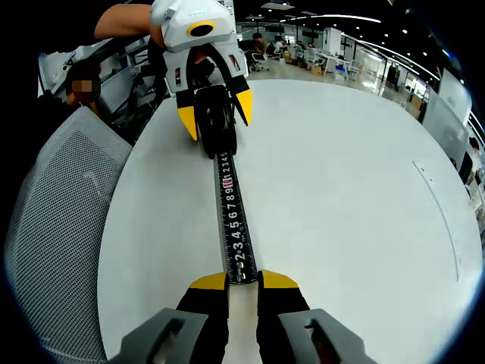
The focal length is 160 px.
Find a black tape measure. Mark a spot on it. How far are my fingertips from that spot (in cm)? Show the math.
Where the fingertips would meet: pixel (249, 265), depth ≈ 12.5 cm
Black tape measure: pixel (241, 268), depth ≈ 11.3 cm
Forward = object depth - fingertip depth = 11.3 - 12.5 = -1.2 cm
Right of the fingertips ≈ -0.7 cm
Down from the fingertips ≈ -0.4 cm
Straight-line distance = √(forward² + right² + down²) = √((-1.2)² + (-0.7)² + (-0.4)²) = 1.4 cm
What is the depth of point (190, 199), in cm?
17.3
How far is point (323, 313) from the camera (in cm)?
4.8
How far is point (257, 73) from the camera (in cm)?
279.2
